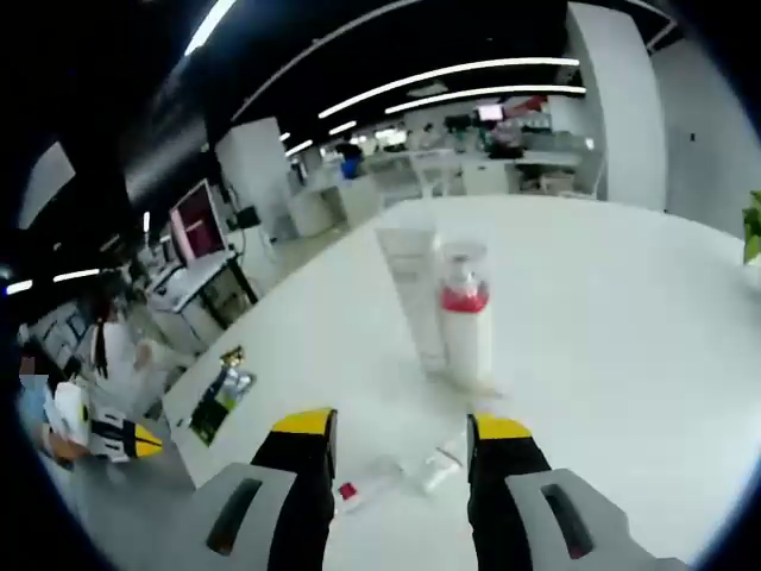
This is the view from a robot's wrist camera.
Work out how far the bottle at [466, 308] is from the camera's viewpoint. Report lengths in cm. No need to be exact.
20 cm

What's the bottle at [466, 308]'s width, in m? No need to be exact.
0.04 m

